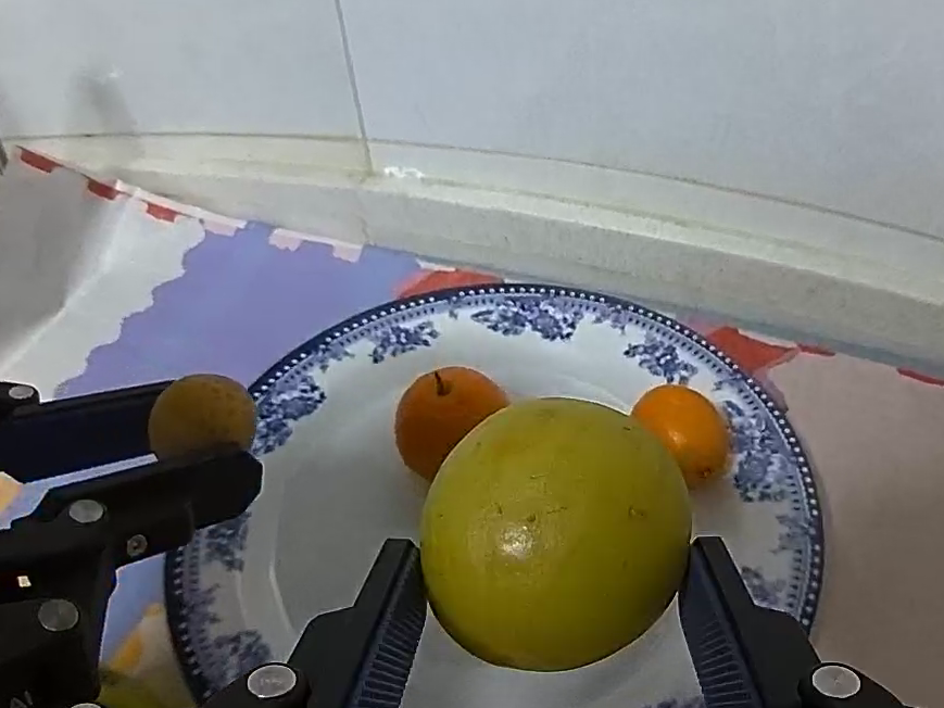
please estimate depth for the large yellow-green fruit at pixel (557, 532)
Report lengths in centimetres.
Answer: Depth: 10.3 cm.
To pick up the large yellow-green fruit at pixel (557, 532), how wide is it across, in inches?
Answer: It's about 1.8 in across.
